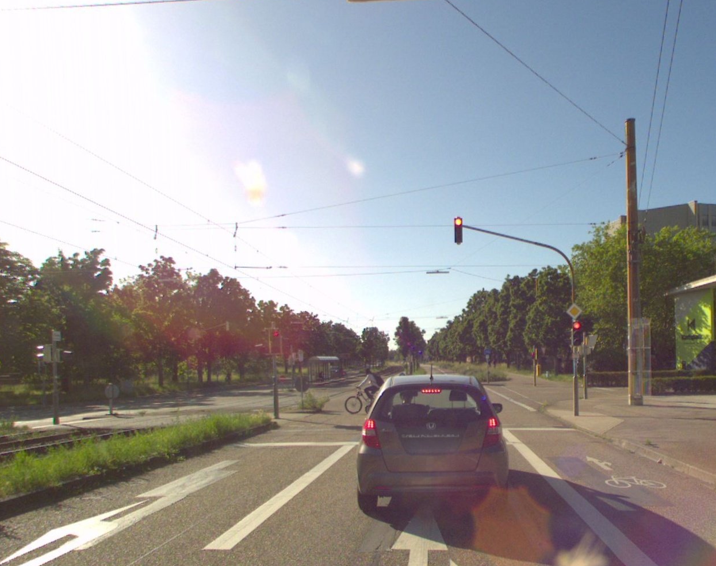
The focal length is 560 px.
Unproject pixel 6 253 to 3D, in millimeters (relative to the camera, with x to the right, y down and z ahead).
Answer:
(-25454, -1623, 46387)

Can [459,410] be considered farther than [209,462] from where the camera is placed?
No

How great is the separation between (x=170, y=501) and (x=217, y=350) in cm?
6418

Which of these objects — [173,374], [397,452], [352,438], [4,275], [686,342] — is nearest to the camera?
[397,452]

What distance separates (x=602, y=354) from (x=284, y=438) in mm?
43083

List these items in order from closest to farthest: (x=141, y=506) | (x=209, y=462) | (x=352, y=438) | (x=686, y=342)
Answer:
(x=141, y=506), (x=209, y=462), (x=352, y=438), (x=686, y=342)

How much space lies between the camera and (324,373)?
69.3 m

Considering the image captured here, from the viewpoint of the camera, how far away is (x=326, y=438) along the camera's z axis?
1309cm

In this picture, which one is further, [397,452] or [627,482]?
[627,482]

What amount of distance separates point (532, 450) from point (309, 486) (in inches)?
190

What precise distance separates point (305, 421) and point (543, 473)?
10967mm

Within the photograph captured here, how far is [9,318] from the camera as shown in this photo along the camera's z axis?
4194cm

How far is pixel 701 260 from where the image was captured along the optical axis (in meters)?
46.6

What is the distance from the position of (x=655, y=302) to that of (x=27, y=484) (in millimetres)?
57126

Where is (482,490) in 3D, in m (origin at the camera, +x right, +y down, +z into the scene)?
(1.32, 2.14, 5.49)

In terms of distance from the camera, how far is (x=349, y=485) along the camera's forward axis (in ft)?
24.2

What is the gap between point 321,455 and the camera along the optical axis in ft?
33.7

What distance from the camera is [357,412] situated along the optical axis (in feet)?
68.3

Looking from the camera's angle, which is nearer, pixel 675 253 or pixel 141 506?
pixel 141 506

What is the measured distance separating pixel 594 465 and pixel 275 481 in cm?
502

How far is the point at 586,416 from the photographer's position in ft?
56.5

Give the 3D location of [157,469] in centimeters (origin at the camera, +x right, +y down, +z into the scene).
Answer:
(-330, 312, 958)

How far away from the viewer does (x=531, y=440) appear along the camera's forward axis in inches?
458
